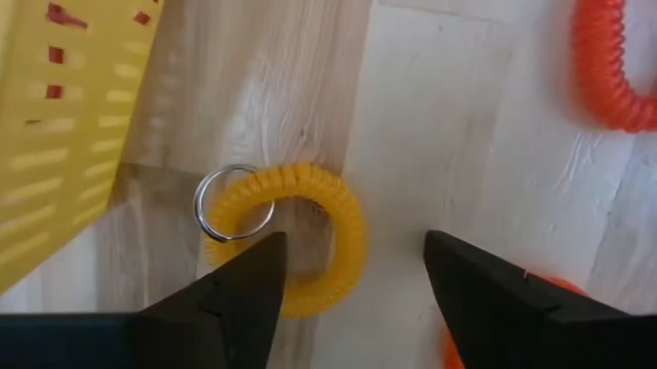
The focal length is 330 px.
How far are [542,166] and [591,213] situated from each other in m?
0.022

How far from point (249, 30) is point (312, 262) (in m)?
0.072

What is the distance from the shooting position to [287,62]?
9.5cm

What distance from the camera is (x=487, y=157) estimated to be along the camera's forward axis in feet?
0.322

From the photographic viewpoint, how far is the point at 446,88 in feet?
0.312

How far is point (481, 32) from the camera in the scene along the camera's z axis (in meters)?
0.092

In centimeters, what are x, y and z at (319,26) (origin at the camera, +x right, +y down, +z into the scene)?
(-0.3, -4.6, 9.3)

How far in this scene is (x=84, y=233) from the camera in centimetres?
10.8

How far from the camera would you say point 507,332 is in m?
0.067

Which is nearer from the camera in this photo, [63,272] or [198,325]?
[198,325]

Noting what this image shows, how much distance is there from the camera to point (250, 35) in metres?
0.094

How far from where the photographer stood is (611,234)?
101 millimetres

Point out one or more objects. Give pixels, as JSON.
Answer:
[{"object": "small metal key ring", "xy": [233, 203]}, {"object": "yellow coil ring", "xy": [307, 241]}]

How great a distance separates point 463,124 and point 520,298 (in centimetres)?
5.2

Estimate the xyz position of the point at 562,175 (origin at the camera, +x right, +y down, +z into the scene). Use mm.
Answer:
(69, -4, 98)

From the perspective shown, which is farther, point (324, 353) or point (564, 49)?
point (324, 353)

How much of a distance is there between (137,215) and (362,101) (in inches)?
3.13
